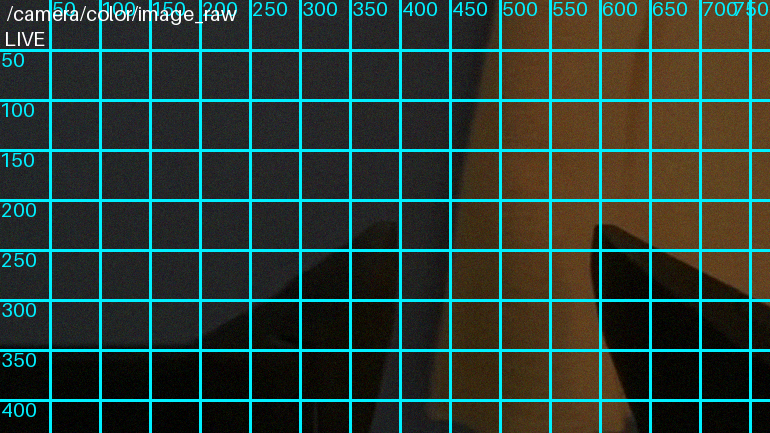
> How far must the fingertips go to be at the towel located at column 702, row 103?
12.7 cm
